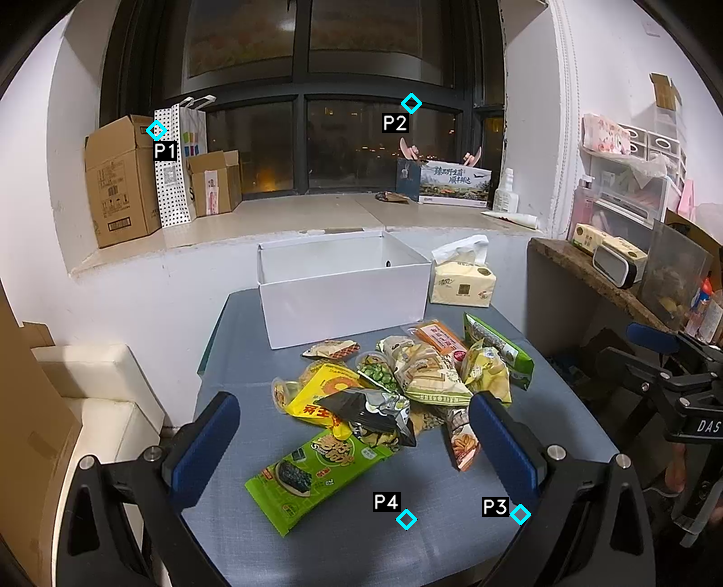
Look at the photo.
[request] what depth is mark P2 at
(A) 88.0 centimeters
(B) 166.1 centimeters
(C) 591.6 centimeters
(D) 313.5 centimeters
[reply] A
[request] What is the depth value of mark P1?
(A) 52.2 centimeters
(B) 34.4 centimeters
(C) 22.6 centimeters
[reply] A
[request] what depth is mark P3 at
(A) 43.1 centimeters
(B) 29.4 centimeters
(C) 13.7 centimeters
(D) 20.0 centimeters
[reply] D
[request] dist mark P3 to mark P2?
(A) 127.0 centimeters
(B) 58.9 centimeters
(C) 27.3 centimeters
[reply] A
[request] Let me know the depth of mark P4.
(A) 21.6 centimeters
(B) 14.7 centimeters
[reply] A
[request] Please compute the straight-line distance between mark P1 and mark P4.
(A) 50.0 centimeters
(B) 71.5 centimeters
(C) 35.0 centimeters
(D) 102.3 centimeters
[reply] D
